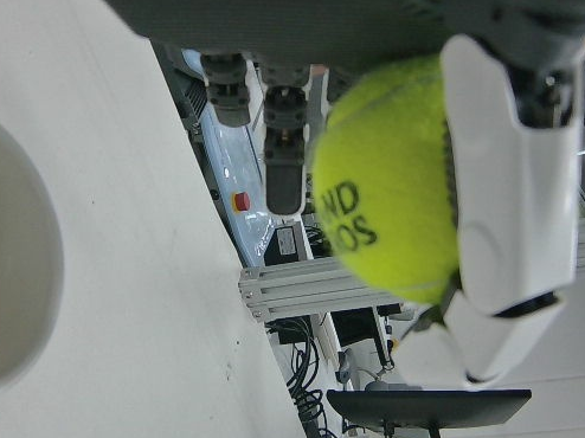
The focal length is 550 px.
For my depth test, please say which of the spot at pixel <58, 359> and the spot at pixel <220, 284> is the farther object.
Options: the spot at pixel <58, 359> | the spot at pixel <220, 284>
the spot at pixel <220, 284>
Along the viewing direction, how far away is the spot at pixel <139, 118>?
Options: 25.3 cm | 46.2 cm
46.2 cm
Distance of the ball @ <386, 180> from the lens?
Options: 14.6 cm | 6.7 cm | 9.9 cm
9.9 cm
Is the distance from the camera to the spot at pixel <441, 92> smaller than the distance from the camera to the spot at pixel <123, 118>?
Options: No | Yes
Yes
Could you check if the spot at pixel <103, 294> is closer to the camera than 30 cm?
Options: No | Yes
No
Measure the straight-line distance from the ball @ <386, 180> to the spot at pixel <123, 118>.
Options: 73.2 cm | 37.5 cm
37.5 cm
